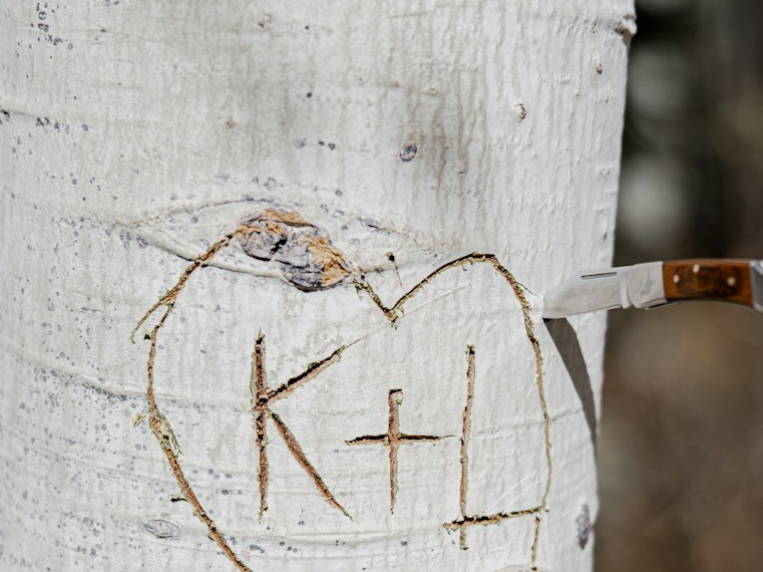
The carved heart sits 73.0 cm from the camera.
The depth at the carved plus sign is 73.3 cm.
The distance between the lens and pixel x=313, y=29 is 69.1 cm.
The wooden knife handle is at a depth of 69.6 cm.
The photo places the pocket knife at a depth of 70.0 cm.
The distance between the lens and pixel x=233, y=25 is 69.1 cm.
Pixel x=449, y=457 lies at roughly 74.3 cm from the camera.
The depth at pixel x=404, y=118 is 70.4 cm.
